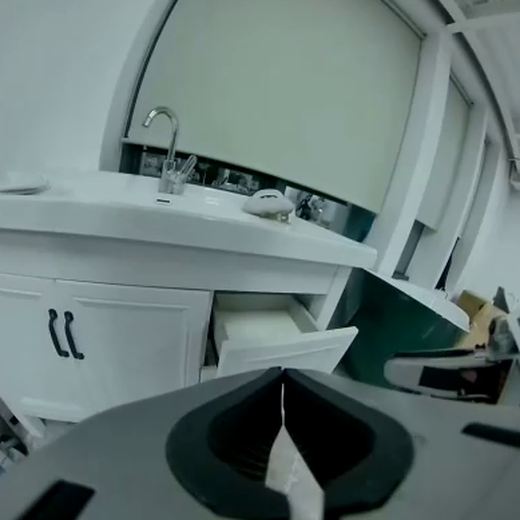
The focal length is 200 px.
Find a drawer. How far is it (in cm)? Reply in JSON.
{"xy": [258, 330], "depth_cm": 48.5}
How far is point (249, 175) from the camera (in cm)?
103.8
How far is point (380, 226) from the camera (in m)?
1.354
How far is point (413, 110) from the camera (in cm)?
109.3
